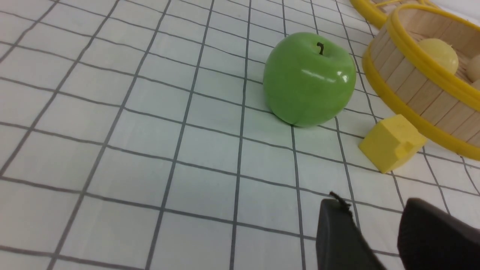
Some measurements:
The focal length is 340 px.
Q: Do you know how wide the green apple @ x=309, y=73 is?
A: 3.0 inches
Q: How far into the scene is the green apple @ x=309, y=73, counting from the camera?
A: 10.4 inches
